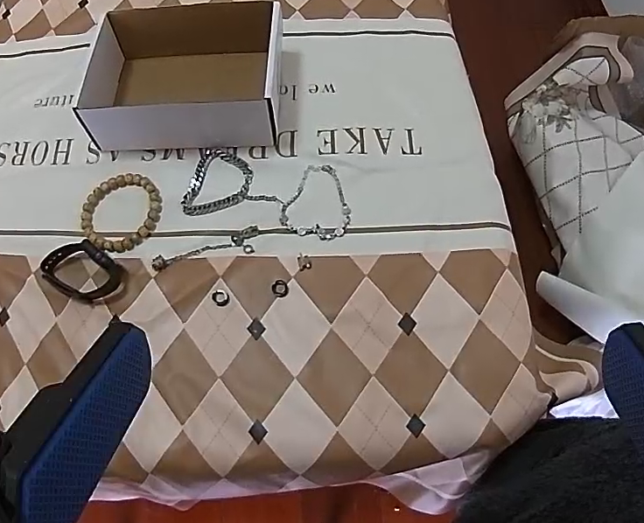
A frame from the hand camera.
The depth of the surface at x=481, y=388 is 41.3 cm.
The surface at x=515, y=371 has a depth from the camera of 41.5 cm.
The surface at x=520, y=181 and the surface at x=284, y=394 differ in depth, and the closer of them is the surface at x=284, y=394.
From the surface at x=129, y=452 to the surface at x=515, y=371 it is 31.8 cm.
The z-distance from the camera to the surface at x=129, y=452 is 40.0 cm.
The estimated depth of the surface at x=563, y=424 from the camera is 41.8 cm.
